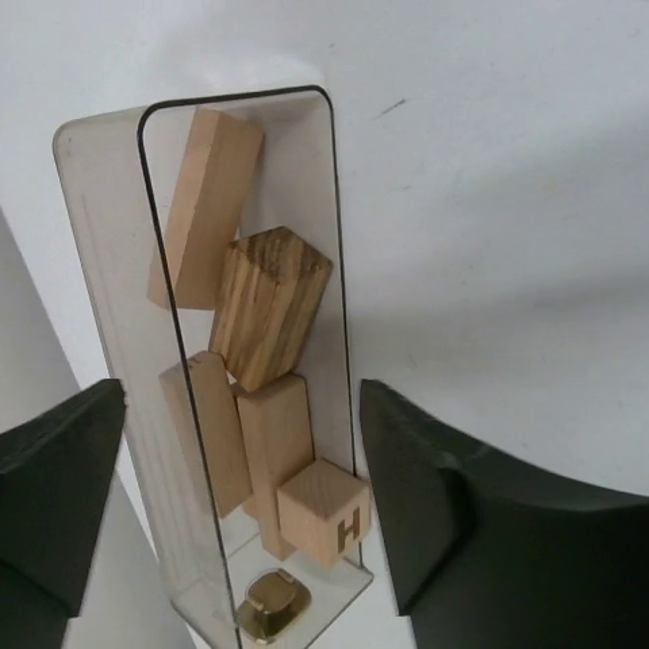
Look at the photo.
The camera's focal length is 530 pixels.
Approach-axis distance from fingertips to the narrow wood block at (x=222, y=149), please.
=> Approx. 0.092 m.
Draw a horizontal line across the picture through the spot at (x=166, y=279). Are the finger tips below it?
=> Yes.
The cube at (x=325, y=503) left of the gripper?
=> No.
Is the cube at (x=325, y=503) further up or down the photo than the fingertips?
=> Down.
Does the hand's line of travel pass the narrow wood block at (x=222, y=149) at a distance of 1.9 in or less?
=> Yes.
